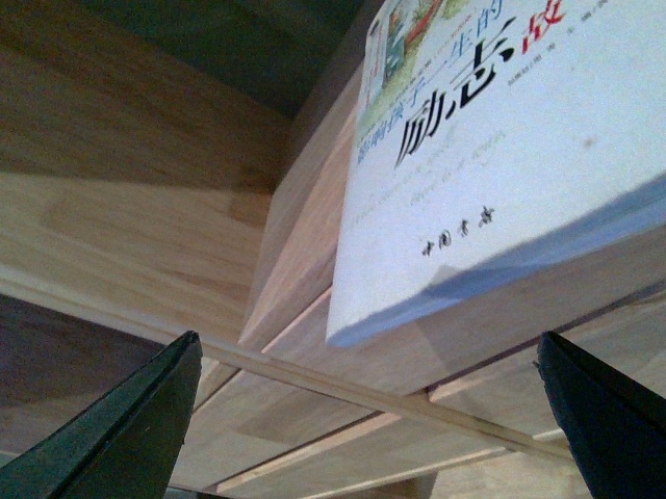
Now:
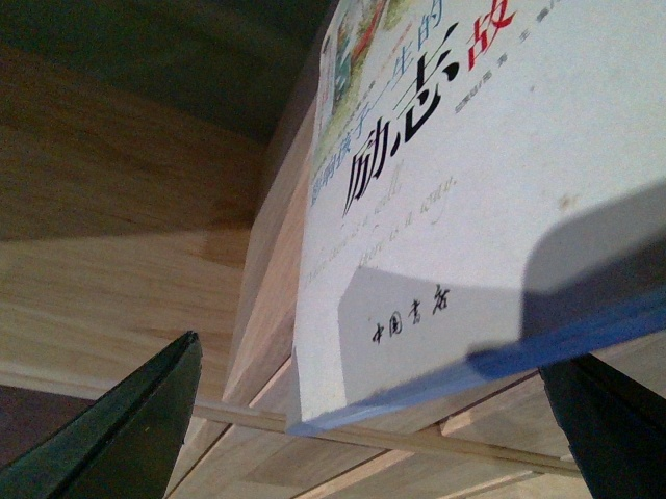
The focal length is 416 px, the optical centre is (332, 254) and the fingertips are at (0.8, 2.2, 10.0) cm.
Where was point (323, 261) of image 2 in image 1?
[372, 204]
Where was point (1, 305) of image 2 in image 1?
[49, 233]
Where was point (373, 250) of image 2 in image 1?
[425, 190]
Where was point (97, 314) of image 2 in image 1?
[131, 252]
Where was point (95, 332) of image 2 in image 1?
[129, 268]
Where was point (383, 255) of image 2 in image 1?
[435, 192]
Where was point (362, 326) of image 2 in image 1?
[413, 246]
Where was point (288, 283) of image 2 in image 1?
[321, 235]
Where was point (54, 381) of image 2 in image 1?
[91, 307]
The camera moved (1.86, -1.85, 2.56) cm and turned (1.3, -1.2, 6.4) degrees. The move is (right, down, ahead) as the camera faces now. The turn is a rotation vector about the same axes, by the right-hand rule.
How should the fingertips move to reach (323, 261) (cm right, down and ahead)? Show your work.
Same point in image 1: (372, 204)
Lens distortion: small
Without the rotation = (372, 204) rotated by (-1.3, 1.2, -6.4) degrees = (375, 209)
Disparity in x = 375 − 323 = 52 px
Pixels from centre = 375 − 332 = 43 px
Depth = (focal length × move right − pixels from centre × move ahead) ÷ disparity = (416 × 1.86 − 43 × 2.56) ÷ 52 = (773.76 − 110.08) ÷ 52 = 663.68 ÷ 52 = 12.8 cm
Right of the camera = (x − centre x) × depth ÷ focal length = (323 − 332) × 12.8 ÷ 416 = -0.3 cm
Down from the camera = (y − centre y) × depth ÷ focal length = (261 − 254) × 12.8 ÷ 416 = 0.2 cm
From the fingertips = (right, down, depth) − fingertips = (-0.3, 0.2, 12.8) − (0.8, 2.2, 10.0) = (-1.1, -2.0, 2.8) cm
Between the fingers? no
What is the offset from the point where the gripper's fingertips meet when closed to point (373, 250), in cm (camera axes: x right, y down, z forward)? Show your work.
Same point in image 1: (425, 190)
Lens distortion: small
Without the rotation = (425, 190) rotated by (-1.3, 1.2, -6.4) degrees = (427, 189)
Disparity in y = 189 − 250 = -61 px
Pixels from centre = 189 − 254 = -65 px
Depth = (focal length × move down − pixels from centre × move ahead) ÷ disparity = (416 × (-1.85) − (-65) × 2.56) ÷ (-61) = (-769.6 − (-166.4)) ÷ (-61) = -603.2 ÷ (-61) = 9.9 cm
Right of the camera = (x − centre x) × depth ÷ focal length = (373 − 332) × 9.9 ÷ 416 = 1.0 cm
Down from the camera = (y − centre y) × depth ÷ focal length = (250 − 254) × 9.9 ÷ 416 = -0.1 cm
From the fingertips = (right, down, depth) − fingertips = (1.0, -0.1, 9.9) − (0.8, 2.2, 10.0) = (0.2, -2.3, -0.1) cm
Between the fingers? no
